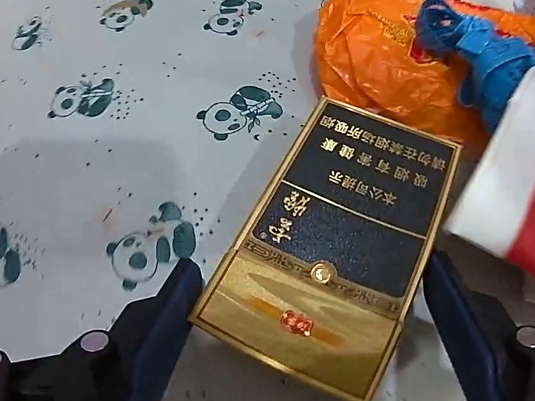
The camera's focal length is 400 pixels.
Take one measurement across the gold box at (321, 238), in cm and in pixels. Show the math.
Real size ≈ 5.4 cm
Edge pixels: (253, 209), (419, 280)
Apparent size = √((419 − 253)² + (280 − 209)²) = 181 px
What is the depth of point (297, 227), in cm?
11.7
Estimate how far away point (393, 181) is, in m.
0.12
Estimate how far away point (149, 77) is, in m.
0.18
